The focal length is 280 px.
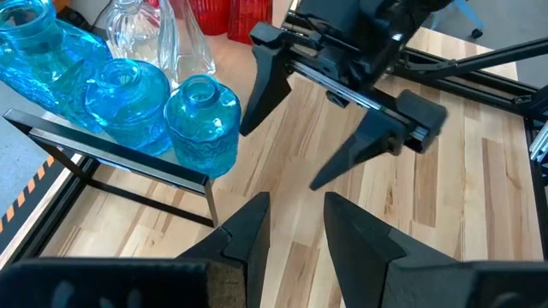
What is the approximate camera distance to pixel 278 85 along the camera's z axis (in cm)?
26.2

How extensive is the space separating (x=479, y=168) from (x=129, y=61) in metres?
0.59

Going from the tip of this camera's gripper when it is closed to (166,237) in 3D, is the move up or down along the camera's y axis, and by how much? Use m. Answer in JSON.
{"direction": "down", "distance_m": 0.097}

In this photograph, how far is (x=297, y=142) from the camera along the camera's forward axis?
48.9cm

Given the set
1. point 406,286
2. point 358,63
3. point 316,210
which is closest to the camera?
point 406,286

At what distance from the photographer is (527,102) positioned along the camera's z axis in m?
0.56

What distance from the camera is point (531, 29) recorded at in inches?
84.43

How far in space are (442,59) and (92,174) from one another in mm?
706

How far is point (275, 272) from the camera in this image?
393 mm

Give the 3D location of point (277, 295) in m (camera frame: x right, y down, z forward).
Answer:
(0.003, 0.191, 0.380)

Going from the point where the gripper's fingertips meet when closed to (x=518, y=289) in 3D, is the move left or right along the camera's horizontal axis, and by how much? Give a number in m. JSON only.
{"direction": "right", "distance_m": 0.023}

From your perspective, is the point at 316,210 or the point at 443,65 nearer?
the point at 316,210

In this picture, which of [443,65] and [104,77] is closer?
[104,77]

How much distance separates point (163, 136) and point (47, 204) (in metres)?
0.25

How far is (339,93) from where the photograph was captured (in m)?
0.23

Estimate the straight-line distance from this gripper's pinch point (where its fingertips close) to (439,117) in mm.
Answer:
129

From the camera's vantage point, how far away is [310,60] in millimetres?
238

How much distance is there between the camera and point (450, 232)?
450 mm

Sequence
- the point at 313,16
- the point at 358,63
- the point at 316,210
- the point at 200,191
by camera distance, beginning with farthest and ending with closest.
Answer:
the point at 316,210
the point at 200,191
the point at 358,63
the point at 313,16

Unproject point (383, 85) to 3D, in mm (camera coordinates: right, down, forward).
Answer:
(223, -149, 574)

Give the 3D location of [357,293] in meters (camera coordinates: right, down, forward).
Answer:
(0.023, 0.038, 0.076)

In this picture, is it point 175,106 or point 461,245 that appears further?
point 461,245

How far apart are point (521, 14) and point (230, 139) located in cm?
305.4

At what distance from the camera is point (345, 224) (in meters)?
0.08

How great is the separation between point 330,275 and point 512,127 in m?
0.50

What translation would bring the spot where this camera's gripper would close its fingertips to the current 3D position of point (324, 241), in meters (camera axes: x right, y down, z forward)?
(0.063, 0.110, 0.310)

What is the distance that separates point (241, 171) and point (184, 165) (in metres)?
0.20
